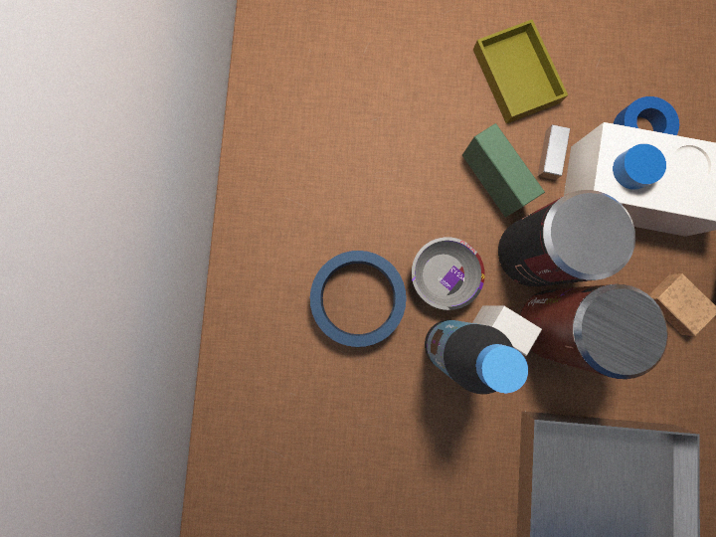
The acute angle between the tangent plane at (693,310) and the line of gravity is 90 deg.
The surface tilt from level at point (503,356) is 0 deg.
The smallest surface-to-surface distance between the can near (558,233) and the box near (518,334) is 4.0 cm.
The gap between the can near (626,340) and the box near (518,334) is 0.4 cm.
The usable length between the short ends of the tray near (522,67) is 8.9 cm.
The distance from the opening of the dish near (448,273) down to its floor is 2.1 cm.
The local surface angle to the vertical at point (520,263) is 0 deg.
